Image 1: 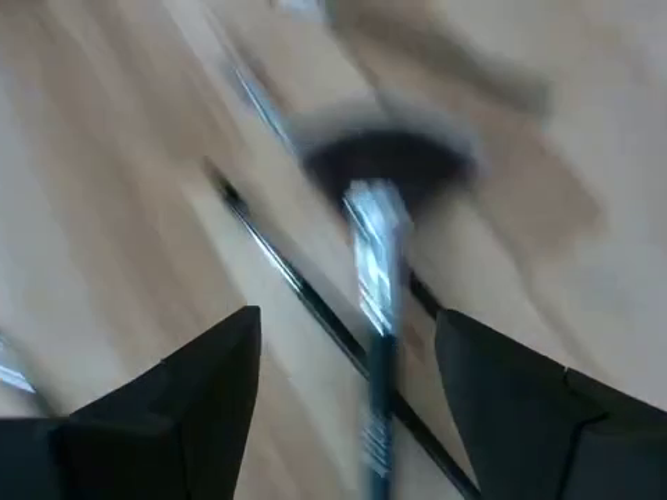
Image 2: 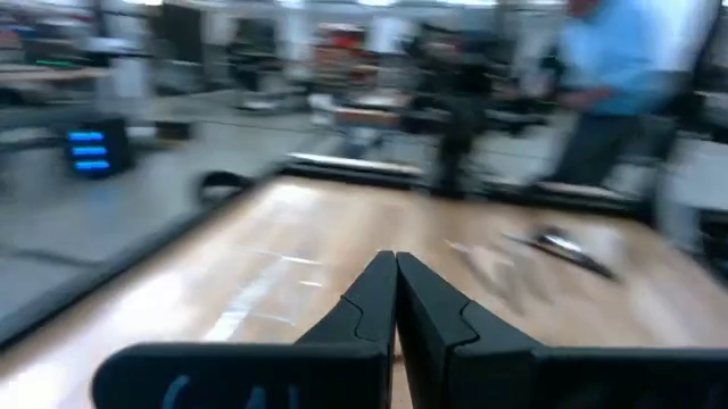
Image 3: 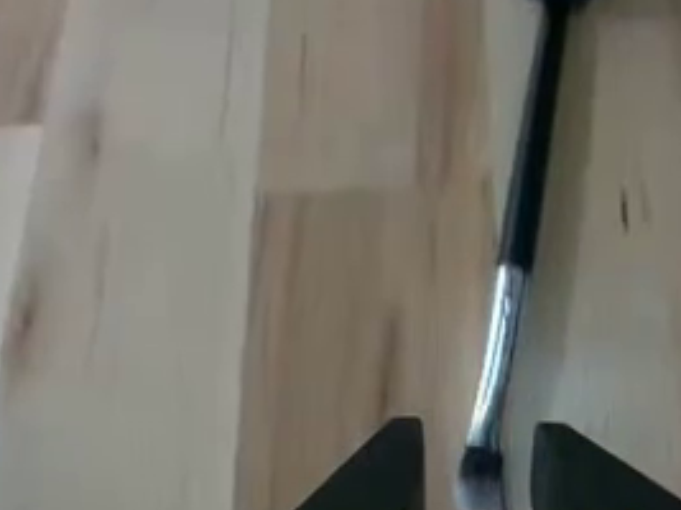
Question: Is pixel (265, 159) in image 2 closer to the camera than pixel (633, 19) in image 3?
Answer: no

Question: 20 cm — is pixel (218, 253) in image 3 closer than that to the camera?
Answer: yes

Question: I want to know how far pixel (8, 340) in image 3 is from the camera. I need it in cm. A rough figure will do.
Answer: 15 cm

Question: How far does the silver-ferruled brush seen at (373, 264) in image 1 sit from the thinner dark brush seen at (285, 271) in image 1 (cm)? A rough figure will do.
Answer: 3 cm

